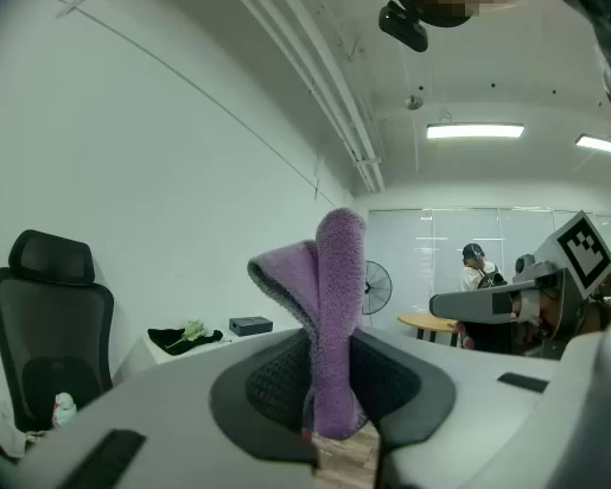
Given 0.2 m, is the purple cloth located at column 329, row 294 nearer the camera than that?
yes
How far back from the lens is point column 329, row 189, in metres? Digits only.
2.33
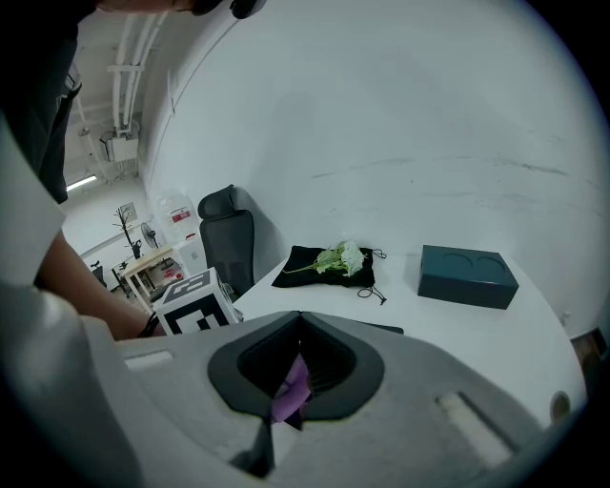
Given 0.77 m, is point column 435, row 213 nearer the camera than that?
yes
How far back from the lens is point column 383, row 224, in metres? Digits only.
0.45
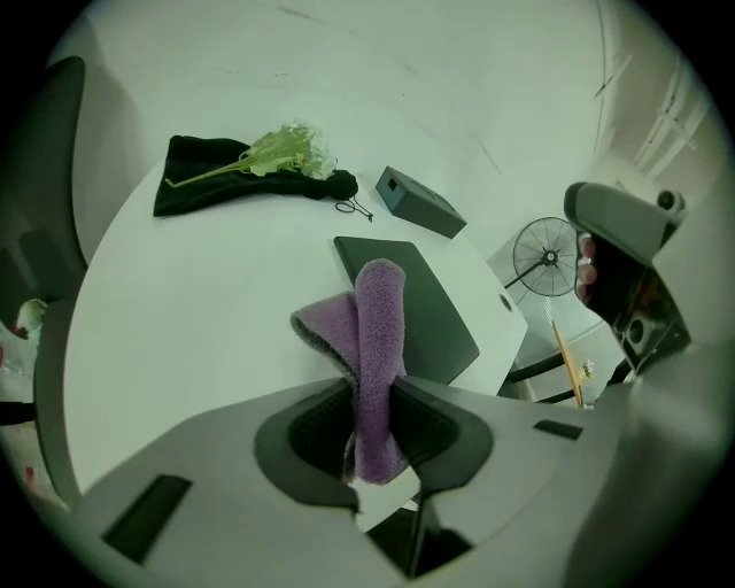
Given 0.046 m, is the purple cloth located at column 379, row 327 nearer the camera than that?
no
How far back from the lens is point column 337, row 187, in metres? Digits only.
0.27
